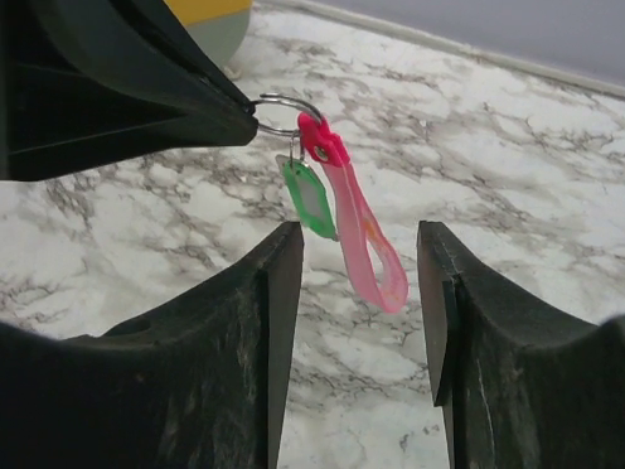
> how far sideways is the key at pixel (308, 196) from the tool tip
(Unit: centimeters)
left: 2.4 cm
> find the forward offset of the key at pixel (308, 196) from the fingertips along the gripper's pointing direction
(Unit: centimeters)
around 4.4 cm
